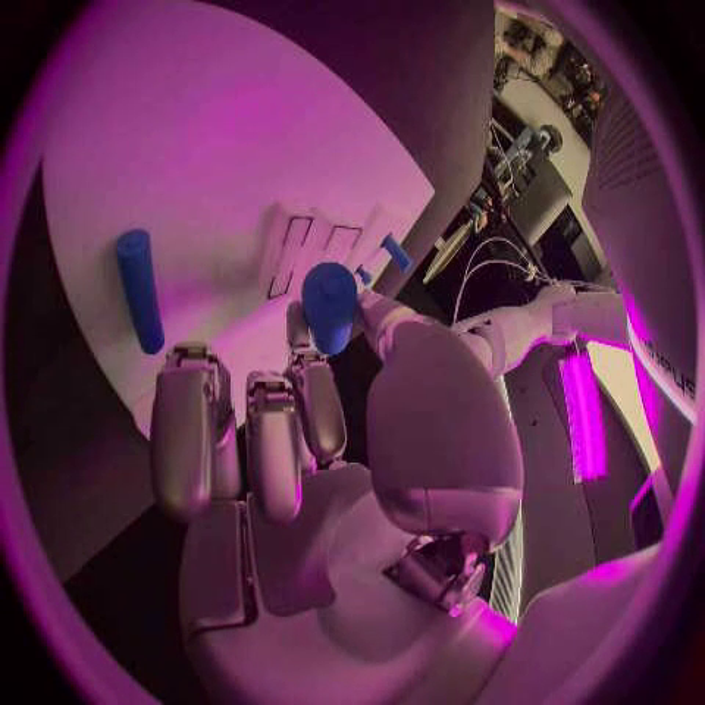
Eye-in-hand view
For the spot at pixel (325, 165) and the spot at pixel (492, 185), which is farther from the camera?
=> the spot at pixel (492, 185)
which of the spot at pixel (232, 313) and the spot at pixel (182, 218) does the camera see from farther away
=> the spot at pixel (232, 313)
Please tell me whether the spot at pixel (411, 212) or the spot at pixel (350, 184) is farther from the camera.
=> the spot at pixel (411, 212)
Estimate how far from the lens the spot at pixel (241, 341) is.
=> 16.4 centimeters
